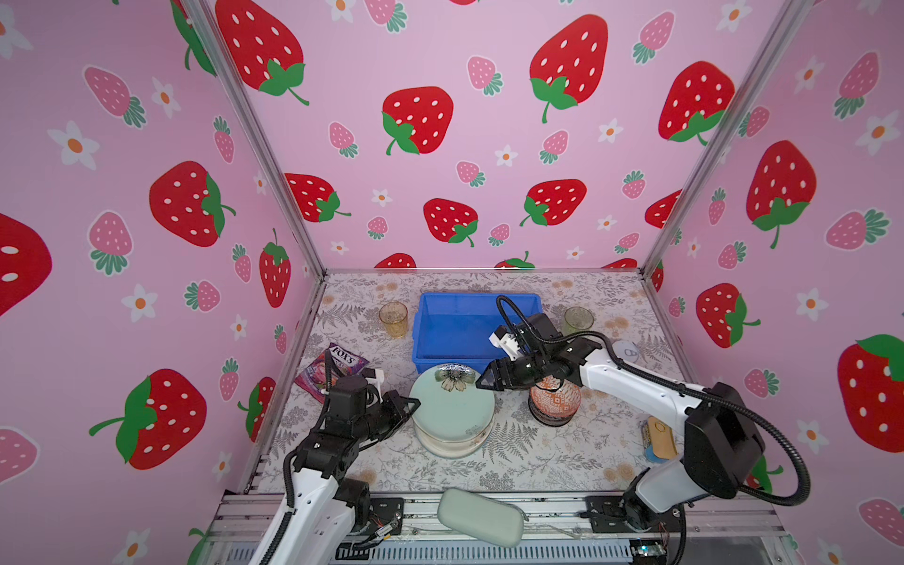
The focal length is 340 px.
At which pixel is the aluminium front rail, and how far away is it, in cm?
(547, 517), 77.0 cm
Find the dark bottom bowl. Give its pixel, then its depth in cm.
(546, 420), 81.5 cm
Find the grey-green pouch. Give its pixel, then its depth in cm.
(492, 519), 73.0 cm
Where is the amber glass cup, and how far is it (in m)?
(394, 321), 0.977 m
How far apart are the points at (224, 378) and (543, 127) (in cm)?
98.8
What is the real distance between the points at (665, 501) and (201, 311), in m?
0.97
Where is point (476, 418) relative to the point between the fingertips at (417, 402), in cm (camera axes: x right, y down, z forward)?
13.4, 2.9, -2.1
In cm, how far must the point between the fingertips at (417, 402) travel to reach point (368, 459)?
20.6
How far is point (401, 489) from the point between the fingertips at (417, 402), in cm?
20.7
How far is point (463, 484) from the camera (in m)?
0.81
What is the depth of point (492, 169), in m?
0.99
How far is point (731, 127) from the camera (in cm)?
86.3
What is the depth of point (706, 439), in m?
0.43
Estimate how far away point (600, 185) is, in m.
1.04
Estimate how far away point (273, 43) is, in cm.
75.1
